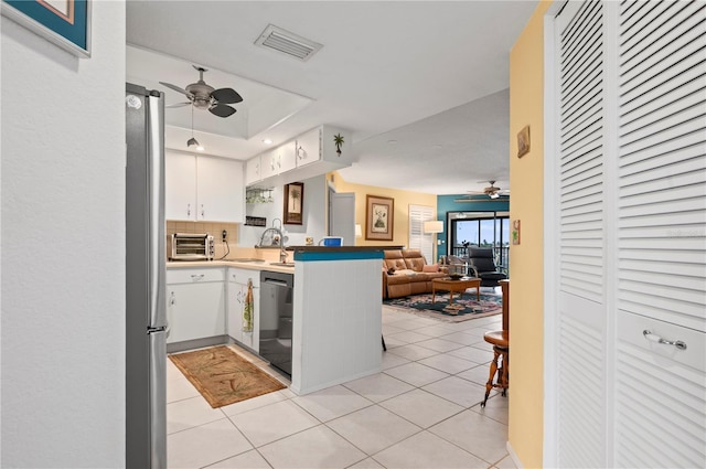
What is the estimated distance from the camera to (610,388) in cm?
118

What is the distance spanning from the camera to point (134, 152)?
142cm

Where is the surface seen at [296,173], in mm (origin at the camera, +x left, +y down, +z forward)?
(669, -715, 4371)

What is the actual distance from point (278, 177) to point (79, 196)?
3.82m

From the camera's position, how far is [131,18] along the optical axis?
200cm

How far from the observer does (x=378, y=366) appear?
3.35m

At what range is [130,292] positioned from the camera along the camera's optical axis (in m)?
1.41

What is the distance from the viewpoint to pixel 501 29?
2.04m

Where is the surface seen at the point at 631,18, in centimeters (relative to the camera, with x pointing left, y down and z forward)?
(-83, -64, 110)

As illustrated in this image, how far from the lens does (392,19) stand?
2.00 metres

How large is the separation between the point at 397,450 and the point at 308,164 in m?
2.79

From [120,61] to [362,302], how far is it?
2642 mm

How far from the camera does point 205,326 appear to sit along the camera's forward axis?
409 cm

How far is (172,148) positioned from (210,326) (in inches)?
83.2

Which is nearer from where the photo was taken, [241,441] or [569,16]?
[569,16]

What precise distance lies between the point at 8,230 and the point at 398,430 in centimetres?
226

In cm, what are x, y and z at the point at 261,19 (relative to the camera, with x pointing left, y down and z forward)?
(50, -118, 203)

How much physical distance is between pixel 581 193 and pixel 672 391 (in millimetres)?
743

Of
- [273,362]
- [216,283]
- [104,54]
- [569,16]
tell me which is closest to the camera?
[104,54]

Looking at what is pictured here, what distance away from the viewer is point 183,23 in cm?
207

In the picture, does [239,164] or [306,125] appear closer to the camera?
[306,125]

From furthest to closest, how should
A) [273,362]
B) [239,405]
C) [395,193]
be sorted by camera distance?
[395,193] > [273,362] > [239,405]

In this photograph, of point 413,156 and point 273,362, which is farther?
point 413,156
